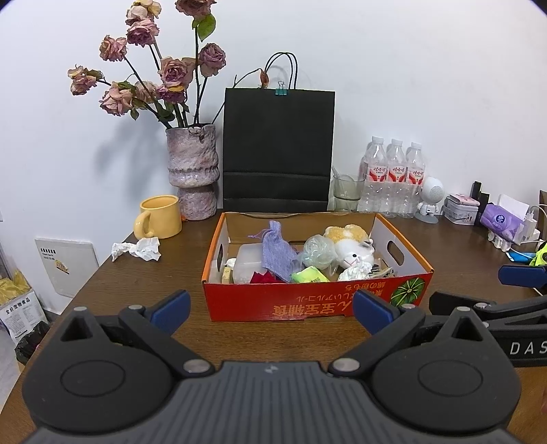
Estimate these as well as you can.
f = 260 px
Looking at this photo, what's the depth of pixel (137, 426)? 3.4 centimetres
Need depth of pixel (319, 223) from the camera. 52.5 centimetres
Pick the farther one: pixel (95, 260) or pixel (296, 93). Pixel (95, 260)
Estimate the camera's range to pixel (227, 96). 51.7 centimetres
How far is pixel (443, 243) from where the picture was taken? 55.5 centimetres
